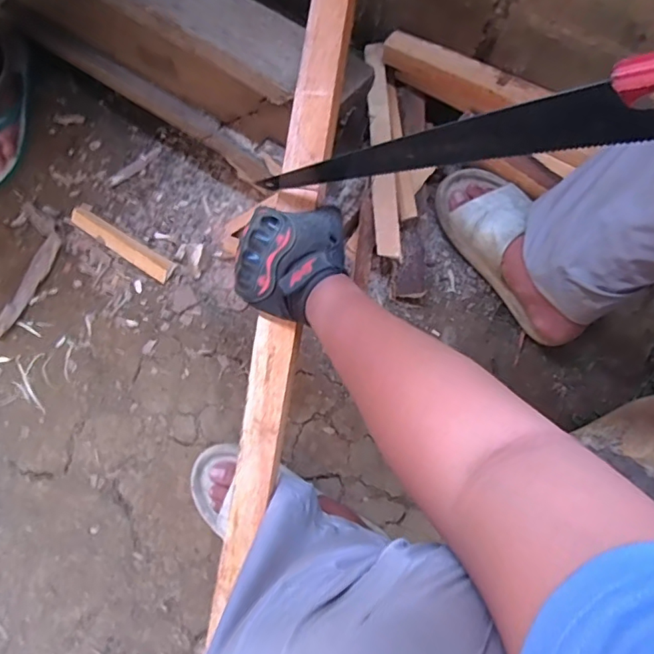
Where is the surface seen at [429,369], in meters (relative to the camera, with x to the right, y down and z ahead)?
(0.069, 0.028, 0.341)

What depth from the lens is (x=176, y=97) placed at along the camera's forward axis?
73.1 centimetres

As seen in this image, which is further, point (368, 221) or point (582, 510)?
point (368, 221)

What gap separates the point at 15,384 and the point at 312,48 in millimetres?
628

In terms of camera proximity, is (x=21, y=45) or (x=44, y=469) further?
(x=21, y=45)

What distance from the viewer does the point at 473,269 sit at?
77.7cm

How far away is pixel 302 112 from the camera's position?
533 millimetres

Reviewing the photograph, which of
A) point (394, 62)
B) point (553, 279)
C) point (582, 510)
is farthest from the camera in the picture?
point (394, 62)

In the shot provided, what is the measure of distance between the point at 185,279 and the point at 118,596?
1.503 ft

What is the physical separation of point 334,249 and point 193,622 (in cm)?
55.4

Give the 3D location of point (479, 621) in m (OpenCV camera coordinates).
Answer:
(0.068, 0.132, 0.228)

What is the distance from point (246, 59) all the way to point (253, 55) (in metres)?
0.010

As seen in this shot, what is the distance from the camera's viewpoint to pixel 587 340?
756 millimetres

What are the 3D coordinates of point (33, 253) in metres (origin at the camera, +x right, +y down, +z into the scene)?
(-0.455, -0.115, 0.790)

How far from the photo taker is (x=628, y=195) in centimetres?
55.2

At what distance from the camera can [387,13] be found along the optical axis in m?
0.752

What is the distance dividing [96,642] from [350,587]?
24.10 inches

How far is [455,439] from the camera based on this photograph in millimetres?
297

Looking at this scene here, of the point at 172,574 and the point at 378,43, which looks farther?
the point at 378,43

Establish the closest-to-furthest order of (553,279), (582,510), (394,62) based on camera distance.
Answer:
(582,510) < (553,279) < (394,62)

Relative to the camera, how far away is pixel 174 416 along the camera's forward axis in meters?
0.745

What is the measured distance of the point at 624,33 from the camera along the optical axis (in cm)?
59.5

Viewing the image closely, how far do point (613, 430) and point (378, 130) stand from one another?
0.512 m
